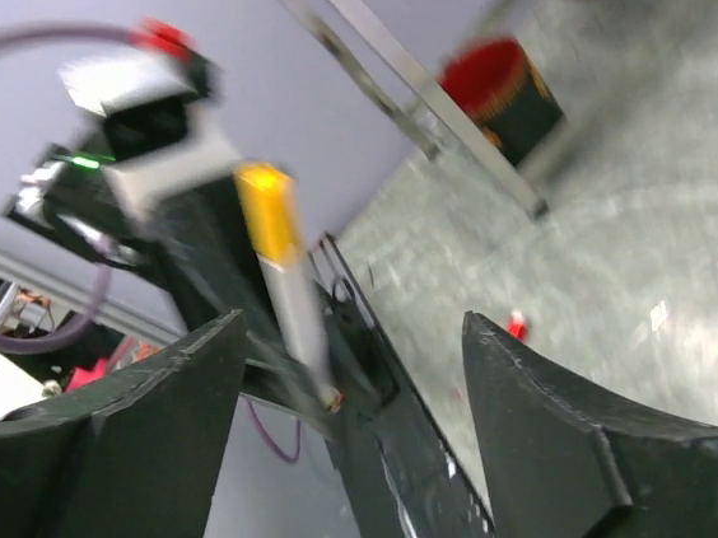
Looking at this photo, would you say pixel (190, 154) is nearer to the camera than pixel (411, 200)? Return JSON.
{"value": true}
From the camera, how far is pixel (619, 326), in inches? Return JSON.
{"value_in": 15.5}
What is the depth value of pixel (517, 246), in inches? Return JSON.
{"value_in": 20.6}
Give me the direct distance from pixel (517, 246) to pixel (251, 513). Report lengths in inches. Return JSON.
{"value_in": 17.8}
So which is further, pixel (147, 202) or pixel (251, 513)? Return JSON.
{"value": "pixel (251, 513)"}
Can you estimate how far pixel (619, 326) is from pixel (147, 202), in inches? Return JSON.
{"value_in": 14.0}
Estimate how far from the lens pixel (511, 319) is. Report lengths in inches. Return JSON.
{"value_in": 18.8}
How far apart are pixel (411, 200) and pixel (511, 319) in real space, point to point, in inches? Return JSON.
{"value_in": 11.8}
